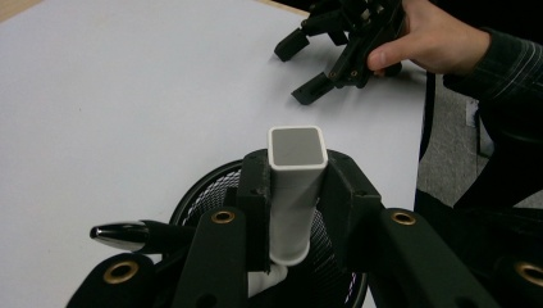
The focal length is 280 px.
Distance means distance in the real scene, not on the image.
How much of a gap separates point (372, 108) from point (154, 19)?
0.31m

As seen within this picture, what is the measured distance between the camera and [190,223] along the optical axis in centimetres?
13.0

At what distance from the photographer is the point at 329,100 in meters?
0.32

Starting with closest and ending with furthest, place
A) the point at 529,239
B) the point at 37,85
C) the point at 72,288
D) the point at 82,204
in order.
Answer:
the point at 72,288 → the point at 82,204 → the point at 37,85 → the point at 529,239

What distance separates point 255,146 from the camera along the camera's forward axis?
27.4 centimetres

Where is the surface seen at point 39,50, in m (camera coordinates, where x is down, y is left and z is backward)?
(-0.119, 0.268, -0.318)

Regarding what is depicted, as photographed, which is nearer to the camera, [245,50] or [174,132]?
[174,132]

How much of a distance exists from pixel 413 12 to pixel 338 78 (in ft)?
0.33

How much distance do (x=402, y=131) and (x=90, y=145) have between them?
0.32 m

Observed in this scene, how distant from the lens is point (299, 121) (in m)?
0.30

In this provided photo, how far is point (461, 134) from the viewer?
1215mm

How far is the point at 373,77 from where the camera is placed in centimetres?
35.0

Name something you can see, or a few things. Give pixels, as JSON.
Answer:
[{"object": "white rectangular tube", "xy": [295, 186]}]

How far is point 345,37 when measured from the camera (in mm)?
334

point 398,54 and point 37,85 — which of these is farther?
point 37,85

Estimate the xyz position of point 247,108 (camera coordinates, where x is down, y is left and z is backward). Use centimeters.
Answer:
(-4.9, 2.6, -30.1)

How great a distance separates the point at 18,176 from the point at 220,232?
26.0cm

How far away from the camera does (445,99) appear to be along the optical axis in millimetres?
1334
